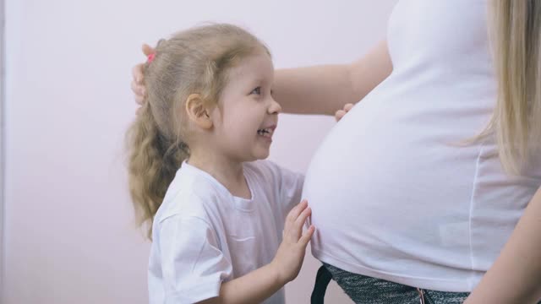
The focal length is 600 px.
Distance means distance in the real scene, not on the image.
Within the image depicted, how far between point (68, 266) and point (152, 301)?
2.83ft

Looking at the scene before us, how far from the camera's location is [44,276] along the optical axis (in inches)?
71.8

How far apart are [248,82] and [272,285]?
0.34m

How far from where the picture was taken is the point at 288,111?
123cm

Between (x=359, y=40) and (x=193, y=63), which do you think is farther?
(x=359, y=40)

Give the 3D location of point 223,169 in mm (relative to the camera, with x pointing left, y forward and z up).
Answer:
(84, 1074, -31)

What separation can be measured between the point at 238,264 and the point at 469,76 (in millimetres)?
495

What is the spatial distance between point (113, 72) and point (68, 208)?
1.41ft

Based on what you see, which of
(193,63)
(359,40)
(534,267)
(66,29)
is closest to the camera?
(534,267)

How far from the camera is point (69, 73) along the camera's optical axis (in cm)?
175

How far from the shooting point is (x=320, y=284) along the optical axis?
0.99m

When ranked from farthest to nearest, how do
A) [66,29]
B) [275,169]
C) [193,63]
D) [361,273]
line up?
[66,29] > [275,169] > [193,63] > [361,273]

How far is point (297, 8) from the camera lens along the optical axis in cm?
151

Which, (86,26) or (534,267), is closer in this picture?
(534,267)

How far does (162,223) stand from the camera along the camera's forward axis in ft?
3.28

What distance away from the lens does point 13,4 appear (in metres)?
1.77

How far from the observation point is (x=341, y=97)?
1237 millimetres

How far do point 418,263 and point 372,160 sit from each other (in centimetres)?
15

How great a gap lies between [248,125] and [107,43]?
84 centimetres

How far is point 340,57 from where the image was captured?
4.89 ft

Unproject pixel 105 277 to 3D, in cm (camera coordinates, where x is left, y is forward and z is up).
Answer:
(49, 177, -37)

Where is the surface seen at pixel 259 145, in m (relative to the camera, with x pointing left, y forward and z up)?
(0.02, 1.05, 0.01)

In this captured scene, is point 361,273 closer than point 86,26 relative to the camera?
Yes
